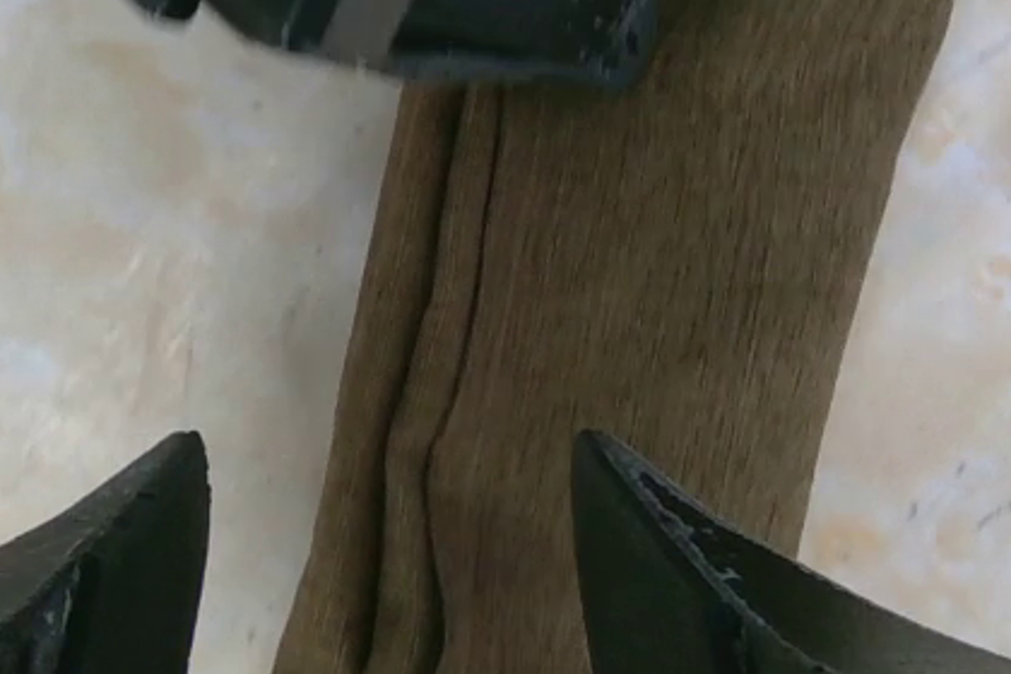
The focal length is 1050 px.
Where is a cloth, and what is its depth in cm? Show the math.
Location: (617, 258)
Endpoints: (375, 227), (839, 364)
Apparent size = sqrt((839 - 375)^2 + (364 - 227)^2) = 484 px
Actual size: about 8.0 cm
Distance from the camera = focal length * actual size / apparent size = 1050 * 8.0 / 484 = 17.4 cm
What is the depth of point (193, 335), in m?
0.187
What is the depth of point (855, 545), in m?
0.195
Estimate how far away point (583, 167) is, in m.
0.167
